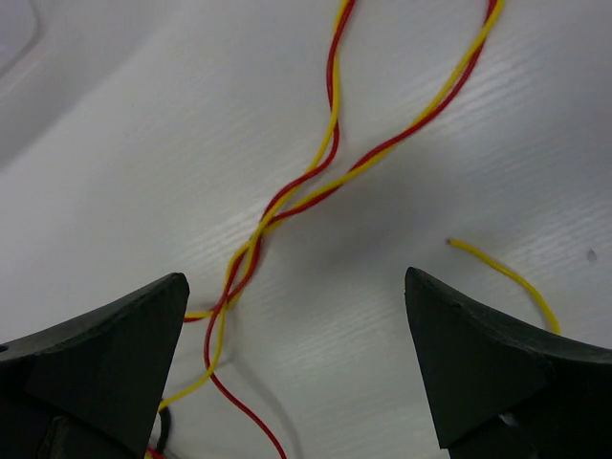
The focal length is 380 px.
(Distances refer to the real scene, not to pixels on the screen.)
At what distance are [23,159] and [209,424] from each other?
0.196 metres

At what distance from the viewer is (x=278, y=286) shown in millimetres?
201

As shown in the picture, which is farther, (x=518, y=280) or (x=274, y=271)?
(x=274, y=271)

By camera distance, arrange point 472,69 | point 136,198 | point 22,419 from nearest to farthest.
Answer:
1. point 22,419
2. point 472,69
3. point 136,198

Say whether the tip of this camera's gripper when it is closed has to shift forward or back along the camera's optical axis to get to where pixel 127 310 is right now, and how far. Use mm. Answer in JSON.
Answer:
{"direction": "back", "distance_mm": 47}

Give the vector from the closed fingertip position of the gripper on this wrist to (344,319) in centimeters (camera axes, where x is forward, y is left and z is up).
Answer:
(4.6, -2.4, -2.6)

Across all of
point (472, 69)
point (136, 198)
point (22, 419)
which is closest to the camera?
point (22, 419)

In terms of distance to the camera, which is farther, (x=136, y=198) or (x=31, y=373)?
(x=136, y=198)

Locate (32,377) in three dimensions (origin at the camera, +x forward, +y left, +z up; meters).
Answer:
(0.066, 0.049, -0.026)

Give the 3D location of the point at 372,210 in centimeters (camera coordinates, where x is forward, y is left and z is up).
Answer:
(18.2, -3.1, 1.0)

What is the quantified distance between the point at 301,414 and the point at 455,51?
19.9cm

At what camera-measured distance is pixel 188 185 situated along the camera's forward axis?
203 mm

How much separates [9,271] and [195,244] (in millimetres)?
139

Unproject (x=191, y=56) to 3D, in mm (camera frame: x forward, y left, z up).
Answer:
(190, 59, 89)

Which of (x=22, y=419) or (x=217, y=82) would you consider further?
(x=217, y=82)

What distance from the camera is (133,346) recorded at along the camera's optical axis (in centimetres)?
10.3

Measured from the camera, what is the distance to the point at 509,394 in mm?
73

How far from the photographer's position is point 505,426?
0.246 feet

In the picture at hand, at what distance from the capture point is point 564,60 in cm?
15.3

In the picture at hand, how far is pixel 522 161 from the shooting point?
0.163m

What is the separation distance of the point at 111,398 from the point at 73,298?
173mm

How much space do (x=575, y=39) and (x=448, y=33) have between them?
4.9 centimetres

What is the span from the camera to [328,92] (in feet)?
0.576

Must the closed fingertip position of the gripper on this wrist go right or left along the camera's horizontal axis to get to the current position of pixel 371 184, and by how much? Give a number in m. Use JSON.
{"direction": "right", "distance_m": 0.036}

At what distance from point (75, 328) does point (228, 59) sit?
146 millimetres

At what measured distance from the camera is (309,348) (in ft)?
0.665

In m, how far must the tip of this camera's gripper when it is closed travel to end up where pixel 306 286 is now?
0.049
